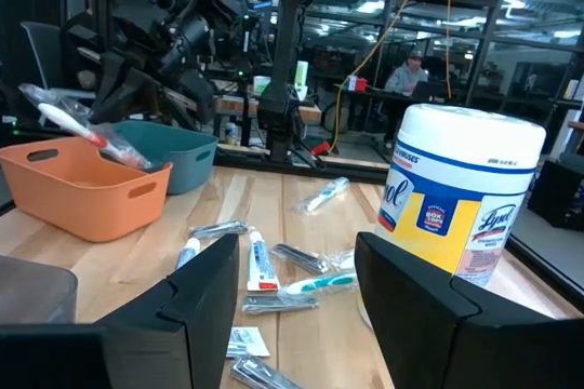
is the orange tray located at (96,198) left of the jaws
yes
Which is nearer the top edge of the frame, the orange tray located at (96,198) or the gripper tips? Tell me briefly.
The orange tray located at (96,198) is closer to the top edge than the gripper tips.
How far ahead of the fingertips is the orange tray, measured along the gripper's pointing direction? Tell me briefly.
About 26.8 centimetres, forward only.
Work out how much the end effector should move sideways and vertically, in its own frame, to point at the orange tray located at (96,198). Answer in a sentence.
Go 20.6 centimetres to the left and 8.3 centimetres down.
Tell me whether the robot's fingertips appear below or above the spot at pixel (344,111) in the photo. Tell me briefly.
The robot's fingertips appear below the spot at pixel (344,111) in the photo.
